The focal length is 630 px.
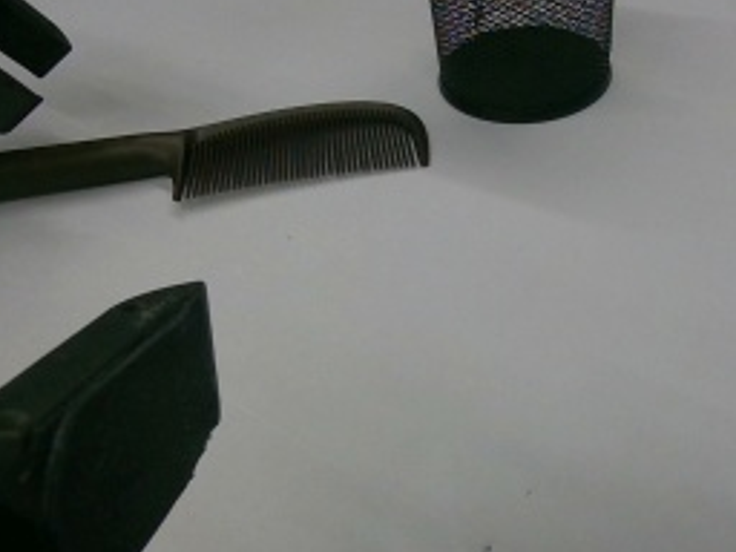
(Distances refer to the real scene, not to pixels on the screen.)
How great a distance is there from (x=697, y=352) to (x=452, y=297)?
0.078 metres

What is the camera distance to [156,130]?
0.318 meters

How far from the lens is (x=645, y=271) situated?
199mm

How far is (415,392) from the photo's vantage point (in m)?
0.186

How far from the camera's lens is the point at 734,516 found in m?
0.142

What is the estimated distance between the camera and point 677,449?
6.14 inches

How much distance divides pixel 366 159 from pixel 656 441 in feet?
0.537

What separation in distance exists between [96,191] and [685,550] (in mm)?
266

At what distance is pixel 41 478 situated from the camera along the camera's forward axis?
0.194 ft

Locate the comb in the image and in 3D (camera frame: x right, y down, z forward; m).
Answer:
(208, 159), at (-0.066, -0.050, 0.278)

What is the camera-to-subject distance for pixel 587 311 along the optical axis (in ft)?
0.631

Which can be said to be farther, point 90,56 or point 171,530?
point 90,56

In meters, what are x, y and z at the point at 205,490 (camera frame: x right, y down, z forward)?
(-0.043, 0.058, 0.179)

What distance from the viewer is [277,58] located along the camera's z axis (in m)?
0.352

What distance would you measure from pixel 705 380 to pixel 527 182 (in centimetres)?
10.5

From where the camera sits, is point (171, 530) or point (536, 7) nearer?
point (171, 530)

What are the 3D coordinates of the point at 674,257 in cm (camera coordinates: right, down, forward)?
(10.4, -0.6, 20.0)

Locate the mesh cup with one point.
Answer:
(516,7)

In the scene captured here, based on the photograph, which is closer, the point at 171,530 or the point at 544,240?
the point at 171,530
